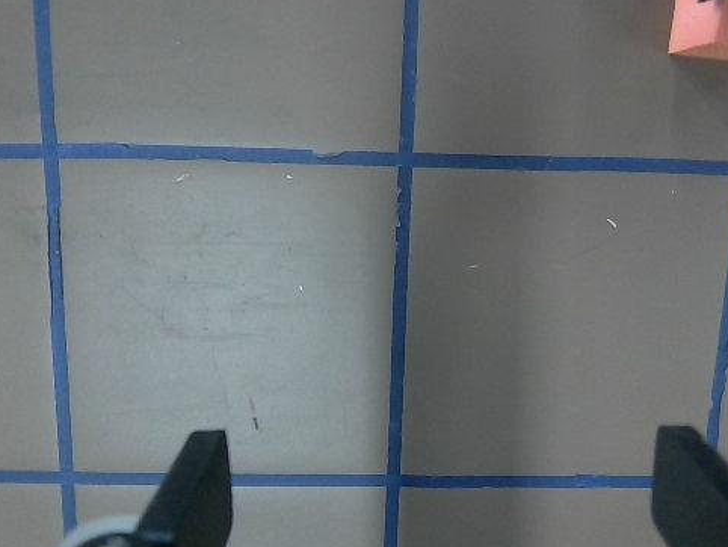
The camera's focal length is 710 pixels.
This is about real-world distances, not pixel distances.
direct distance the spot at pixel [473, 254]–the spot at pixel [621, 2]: 19 cm
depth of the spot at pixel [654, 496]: 14 cm
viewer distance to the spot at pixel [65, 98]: 47 cm
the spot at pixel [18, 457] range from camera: 52 cm
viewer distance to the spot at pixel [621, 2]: 46 cm
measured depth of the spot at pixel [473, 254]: 49 cm
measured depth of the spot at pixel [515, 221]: 49 cm
